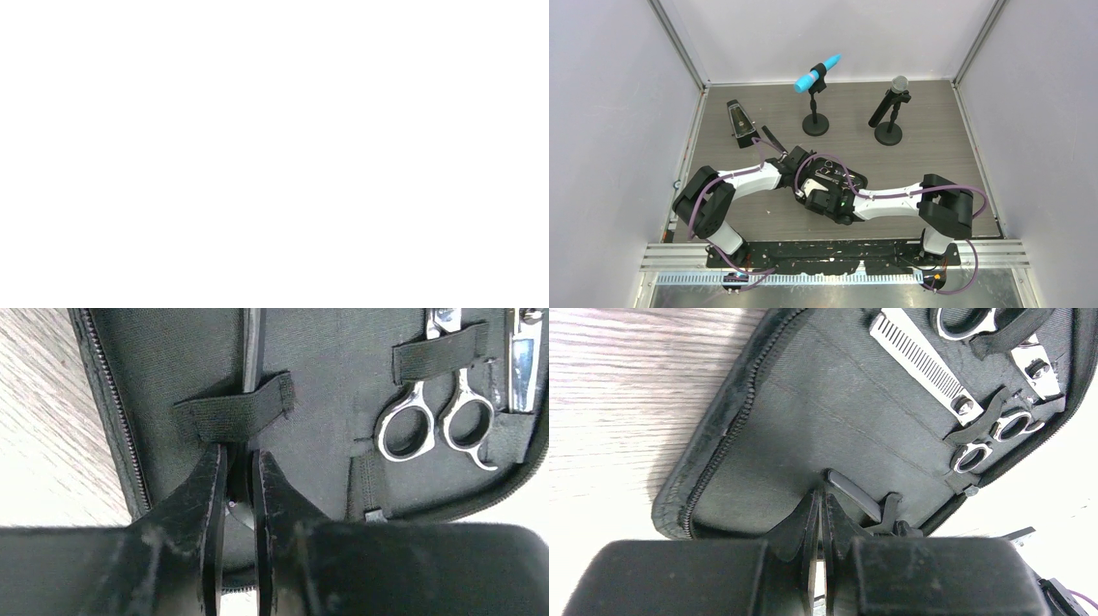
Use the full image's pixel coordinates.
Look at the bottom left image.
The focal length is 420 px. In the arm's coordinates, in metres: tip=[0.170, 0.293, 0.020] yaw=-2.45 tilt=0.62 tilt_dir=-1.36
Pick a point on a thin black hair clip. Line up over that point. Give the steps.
Thin black hair clip: pixel (252, 339)
Going straight down, the gripper lands at: (234, 443)
Offset right in the image ~ 0.003 m
Offset up in the image ~ 0.041 m
Image right, in the arm's axes = (cos(yaw), sin(yaw)) = (cos(-2.45), sin(-2.45)) = (-0.770, -0.638)
Image up, in the arm's axes = (-sin(yaw), cos(yaw)) = (0.638, -0.770)
Move = offset right * image right + offset up * image up = 0.003 * (-0.770, -0.638) + 0.041 * (0.638, -0.770) = (0.024, -0.033) m
Goal = tip + move = (0.170, 0.293) + (0.024, -0.033) = (0.194, 0.260) m
Distance to move = sqrt(0.024**2 + (-0.033)**2) = 0.041 m
Lined up to begin with (within 0.02 m)? 0.041 >= 0.02, so no
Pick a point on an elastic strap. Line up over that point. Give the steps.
Elastic strap: pixel (237, 412)
Going straight down, the gripper lands at: (234, 443)
Offset right in the image ~ -0.003 m
Offset up in the image ~ 0.018 m
Image right, in the arm's axes = (cos(yaw), sin(yaw)) = (cos(-2.45), sin(-2.45)) = (-0.770, -0.638)
Image up, in the arm's axes = (-sin(yaw), cos(yaw)) = (0.638, -0.770)
Move = offset right * image right + offset up * image up = -0.003 * (-0.770, -0.638) + 0.018 * (0.638, -0.770) = (0.014, -0.012) m
Goal = tip + move = (0.170, 0.293) + (0.014, -0.012) = (0.184, 0.281) m
Distance to move = sqrt(0.014**2 + (-0.012)**2) = 0.018 m
Lined up to begin with (within 0.02 m)? 0.018 < 0.02, so yes
